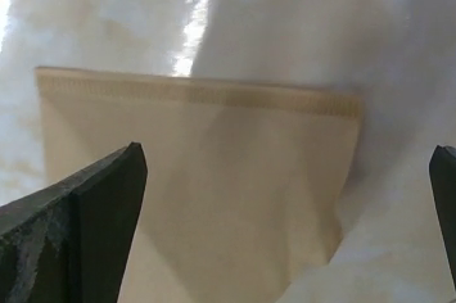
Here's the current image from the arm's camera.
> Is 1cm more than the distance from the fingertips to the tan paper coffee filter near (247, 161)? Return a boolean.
False
